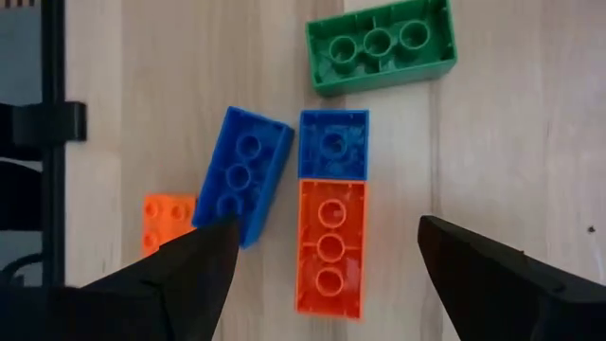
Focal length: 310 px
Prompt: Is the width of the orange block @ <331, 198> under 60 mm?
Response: Yes

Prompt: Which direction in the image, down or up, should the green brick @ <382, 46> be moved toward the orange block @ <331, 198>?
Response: Down

